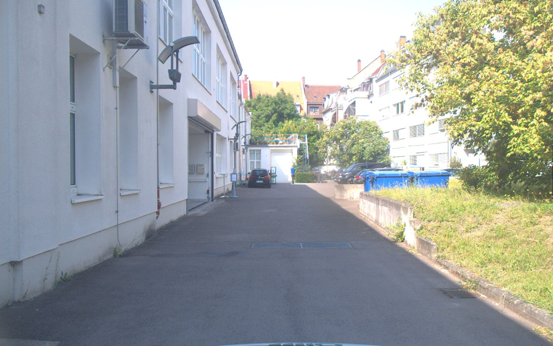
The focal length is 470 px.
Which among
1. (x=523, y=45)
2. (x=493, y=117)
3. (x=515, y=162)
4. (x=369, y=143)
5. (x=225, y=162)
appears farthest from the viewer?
(x=369, y=143)

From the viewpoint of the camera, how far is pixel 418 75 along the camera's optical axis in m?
10.9

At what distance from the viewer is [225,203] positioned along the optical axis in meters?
20.9

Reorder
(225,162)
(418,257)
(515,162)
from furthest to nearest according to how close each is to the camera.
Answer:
(225,162)
(515,162)
(418,257)

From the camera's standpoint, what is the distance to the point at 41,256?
216 inches

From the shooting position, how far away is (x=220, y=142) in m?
27.8

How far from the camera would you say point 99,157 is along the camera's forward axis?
7704mm

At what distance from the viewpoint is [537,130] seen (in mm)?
8976

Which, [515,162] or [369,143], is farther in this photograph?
[369,143]

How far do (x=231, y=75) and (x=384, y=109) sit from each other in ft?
111

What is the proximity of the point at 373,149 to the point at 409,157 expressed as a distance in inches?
173

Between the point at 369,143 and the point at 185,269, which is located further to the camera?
the point at 369,143

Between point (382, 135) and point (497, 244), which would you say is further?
point (382, 135)

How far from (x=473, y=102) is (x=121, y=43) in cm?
766

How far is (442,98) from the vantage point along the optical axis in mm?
10737

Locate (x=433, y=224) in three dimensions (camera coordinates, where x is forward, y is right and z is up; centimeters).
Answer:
(919, 301, -102)

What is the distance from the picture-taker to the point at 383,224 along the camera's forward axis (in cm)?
1205

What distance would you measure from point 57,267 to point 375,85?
60926 millimetres

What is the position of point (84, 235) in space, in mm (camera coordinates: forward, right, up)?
(6979, -2947, -933)

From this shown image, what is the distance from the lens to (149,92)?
1055 cm

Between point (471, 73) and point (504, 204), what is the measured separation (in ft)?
13.7

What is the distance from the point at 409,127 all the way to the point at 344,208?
37.1 metres

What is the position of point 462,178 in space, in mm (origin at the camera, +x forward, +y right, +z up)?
(12758, 4981, -217)
